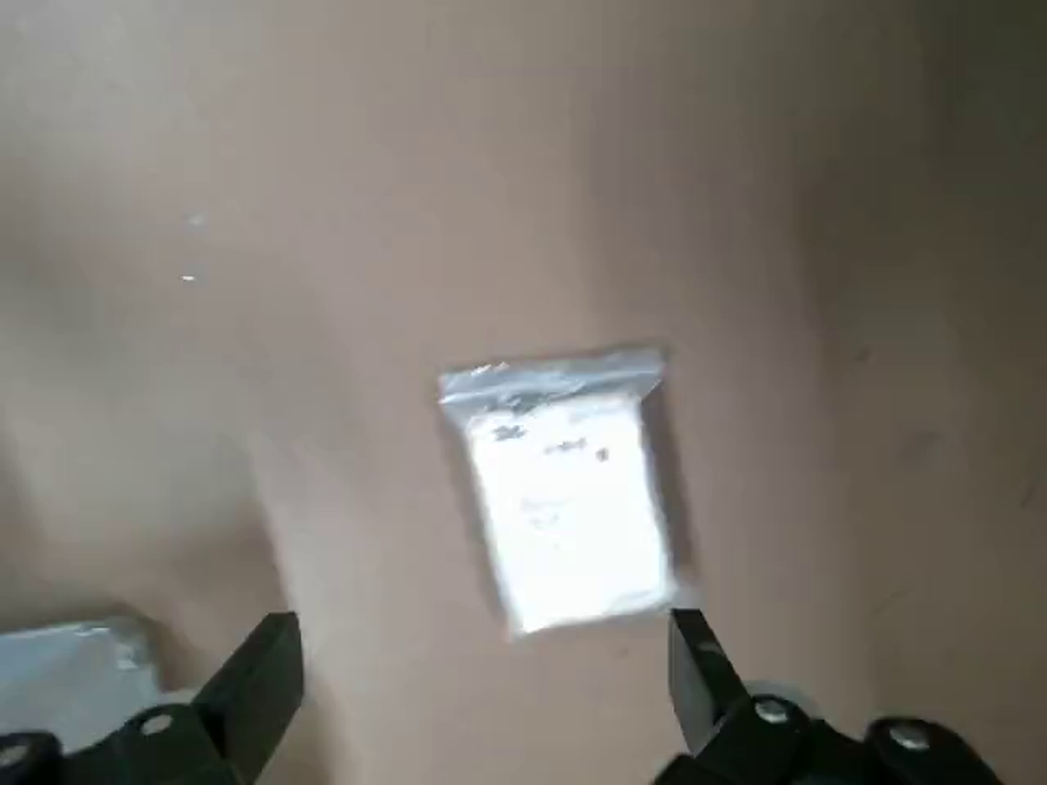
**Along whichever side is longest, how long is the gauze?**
Roughly 12 centimeters.

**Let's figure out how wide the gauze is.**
Roughly 8 centimeters.

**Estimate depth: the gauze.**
Roughly 28 centimeters.

